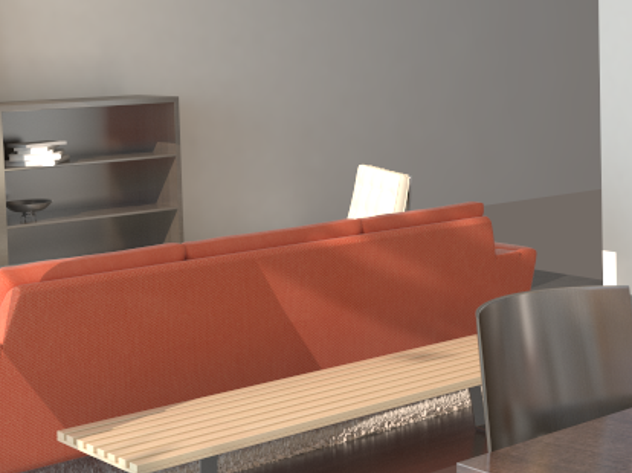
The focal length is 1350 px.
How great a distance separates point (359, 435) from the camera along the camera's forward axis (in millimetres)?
5344

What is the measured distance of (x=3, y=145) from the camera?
9.28 metres

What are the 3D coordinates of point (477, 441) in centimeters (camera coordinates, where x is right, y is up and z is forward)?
(61, -78, 520)

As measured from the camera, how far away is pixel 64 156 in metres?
9.16

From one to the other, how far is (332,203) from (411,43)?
1.56 metres

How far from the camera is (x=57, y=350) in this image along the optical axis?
14.7 feet

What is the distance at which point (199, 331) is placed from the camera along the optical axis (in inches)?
189

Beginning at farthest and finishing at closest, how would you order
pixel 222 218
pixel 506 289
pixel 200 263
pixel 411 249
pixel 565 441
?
1. pixel 222 218
2. pixel 506 289
3. pixel 411 249
4. pixel 200 263
5. pixel 565 441

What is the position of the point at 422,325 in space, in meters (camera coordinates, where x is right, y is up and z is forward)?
(0.42, -0.36, 5.44)

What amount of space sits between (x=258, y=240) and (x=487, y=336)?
2.13 meters

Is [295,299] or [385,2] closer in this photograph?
[295,299]

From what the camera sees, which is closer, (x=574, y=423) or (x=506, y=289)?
(x=574, y=423)

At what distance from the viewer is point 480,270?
554 centimetres

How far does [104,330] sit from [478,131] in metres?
7.82

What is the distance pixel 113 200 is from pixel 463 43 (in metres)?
3.64

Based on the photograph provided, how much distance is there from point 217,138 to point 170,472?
5695mm

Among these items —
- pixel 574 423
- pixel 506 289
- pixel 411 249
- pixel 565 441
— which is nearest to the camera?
pixel 565 441

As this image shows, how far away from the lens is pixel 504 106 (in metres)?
12.2

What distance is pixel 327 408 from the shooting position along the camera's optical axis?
4458 mm

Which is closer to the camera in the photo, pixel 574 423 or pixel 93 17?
pixel 574 423

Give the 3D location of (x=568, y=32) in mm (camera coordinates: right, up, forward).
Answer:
(2377, 1921, 12555)

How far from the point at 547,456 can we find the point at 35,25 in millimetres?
7423

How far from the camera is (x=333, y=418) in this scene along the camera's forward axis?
4.39m
